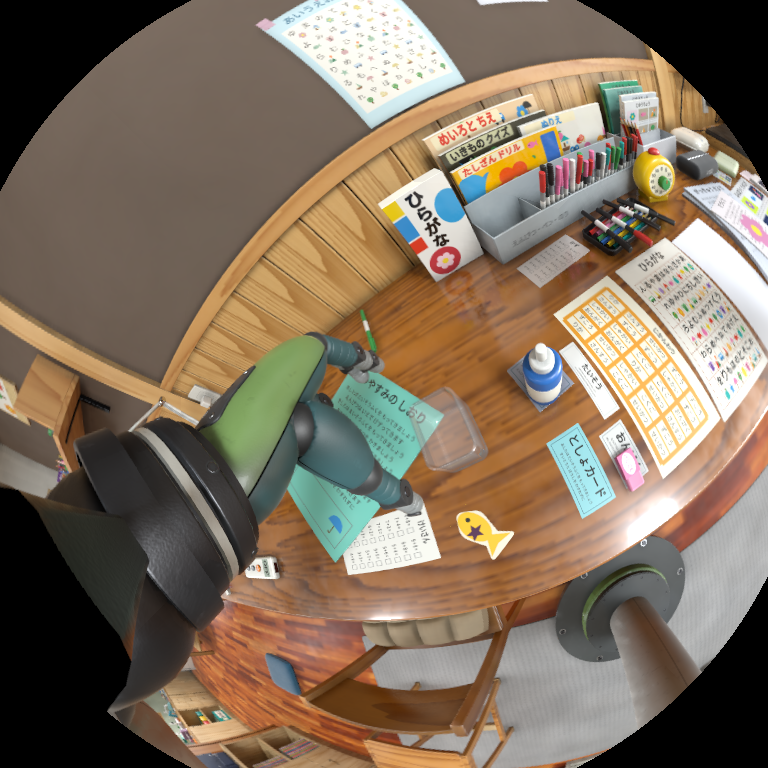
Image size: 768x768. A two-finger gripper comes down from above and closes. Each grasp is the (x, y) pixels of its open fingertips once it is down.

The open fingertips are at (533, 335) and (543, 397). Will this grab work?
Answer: Yes

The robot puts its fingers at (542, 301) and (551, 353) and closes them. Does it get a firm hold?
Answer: No

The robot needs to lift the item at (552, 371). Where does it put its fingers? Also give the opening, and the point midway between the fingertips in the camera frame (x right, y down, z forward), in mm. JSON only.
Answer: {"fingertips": [[519, 368], [564, 364]], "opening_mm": 47, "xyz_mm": [156, -18, 223]}

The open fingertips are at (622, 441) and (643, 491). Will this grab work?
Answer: Yes

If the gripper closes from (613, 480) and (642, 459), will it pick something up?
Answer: Yes

